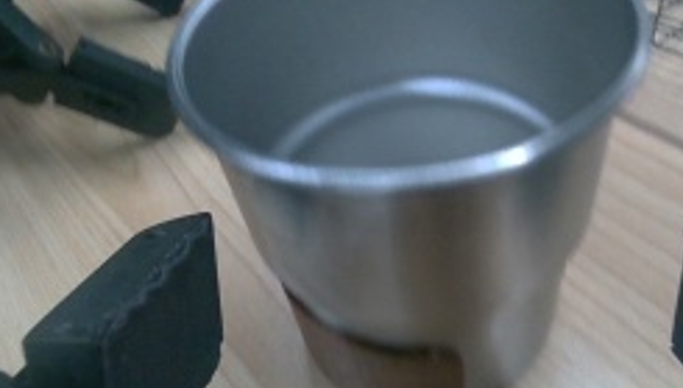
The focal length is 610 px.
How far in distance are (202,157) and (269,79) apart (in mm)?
95

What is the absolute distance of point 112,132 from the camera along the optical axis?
234mm

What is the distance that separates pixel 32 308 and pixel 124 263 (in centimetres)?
12.2

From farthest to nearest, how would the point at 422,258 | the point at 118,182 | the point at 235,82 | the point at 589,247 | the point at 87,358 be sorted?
1. the point at 118,182
2. the point at 589,247
3. the point at 235,82
4. the point at 422,258
5. the point at 87,358

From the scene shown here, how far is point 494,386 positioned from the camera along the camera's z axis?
0.135 metres

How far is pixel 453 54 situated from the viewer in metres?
0.133

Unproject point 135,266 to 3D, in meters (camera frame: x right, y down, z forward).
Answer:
(-0.025, 0.009, 0.077)

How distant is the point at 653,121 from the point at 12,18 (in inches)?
7.85

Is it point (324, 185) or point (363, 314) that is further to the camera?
point (363, 314)

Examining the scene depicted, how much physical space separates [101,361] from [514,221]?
5.5cm

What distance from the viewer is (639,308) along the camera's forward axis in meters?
0.147

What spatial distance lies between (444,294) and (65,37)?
255 millimetres

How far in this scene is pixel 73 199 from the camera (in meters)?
0.212

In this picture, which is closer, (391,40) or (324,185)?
(324,185)

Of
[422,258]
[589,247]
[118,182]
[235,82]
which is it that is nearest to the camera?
[422,258]

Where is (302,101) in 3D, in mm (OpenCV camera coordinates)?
(-8, -20, 133)

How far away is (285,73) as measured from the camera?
5.10 inches

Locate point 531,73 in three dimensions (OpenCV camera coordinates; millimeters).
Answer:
(40, -25, 124)

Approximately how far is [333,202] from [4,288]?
15.1cm

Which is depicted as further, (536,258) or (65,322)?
(536,258)

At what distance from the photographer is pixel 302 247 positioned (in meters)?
0.093

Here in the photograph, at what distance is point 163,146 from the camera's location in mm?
223

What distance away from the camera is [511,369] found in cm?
13.3
